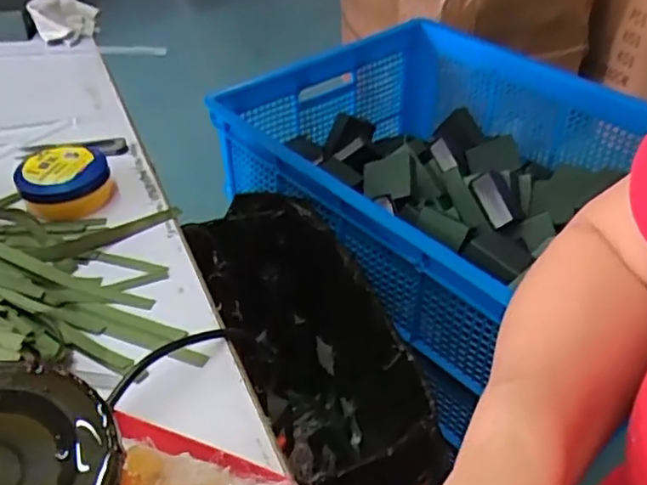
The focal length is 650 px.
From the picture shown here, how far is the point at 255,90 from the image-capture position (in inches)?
47.80

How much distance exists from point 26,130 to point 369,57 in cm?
91.0

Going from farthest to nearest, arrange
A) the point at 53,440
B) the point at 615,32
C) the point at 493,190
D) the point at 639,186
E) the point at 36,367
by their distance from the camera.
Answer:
the point at 615,32 → the point at 493,190 → the point at 639,186 → the point at 36,367 → the point at 53,440

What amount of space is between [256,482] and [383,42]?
1.245 metres

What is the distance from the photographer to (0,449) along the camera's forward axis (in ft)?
0.839

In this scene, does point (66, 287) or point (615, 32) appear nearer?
point (66, 287)

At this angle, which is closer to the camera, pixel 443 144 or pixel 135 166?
pixel 135 166

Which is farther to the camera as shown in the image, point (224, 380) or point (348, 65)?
point (348, 65)

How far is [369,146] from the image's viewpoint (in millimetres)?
1376

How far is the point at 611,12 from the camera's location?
178.1 centimetres

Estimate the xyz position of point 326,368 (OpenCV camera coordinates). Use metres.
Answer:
(0.003, 0.209, 1.055)

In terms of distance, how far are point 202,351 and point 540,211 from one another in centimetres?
85.3

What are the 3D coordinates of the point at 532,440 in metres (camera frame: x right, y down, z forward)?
(0.079, 0.075, 0.243)

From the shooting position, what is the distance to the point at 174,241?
48.7 cm

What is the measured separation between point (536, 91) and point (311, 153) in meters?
0.511

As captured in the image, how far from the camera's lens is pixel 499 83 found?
4.847ft

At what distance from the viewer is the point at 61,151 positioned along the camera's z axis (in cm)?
52.3

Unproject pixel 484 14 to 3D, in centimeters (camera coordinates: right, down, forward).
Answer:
(37.8, -53.5, 160.5)

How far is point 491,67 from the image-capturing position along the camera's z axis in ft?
5.020

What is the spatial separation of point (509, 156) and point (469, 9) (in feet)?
1.602

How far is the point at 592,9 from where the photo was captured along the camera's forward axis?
176.1 centimetres

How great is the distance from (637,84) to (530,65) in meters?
0.471

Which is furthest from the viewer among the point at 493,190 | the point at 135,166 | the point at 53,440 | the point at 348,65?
the point at 348,65
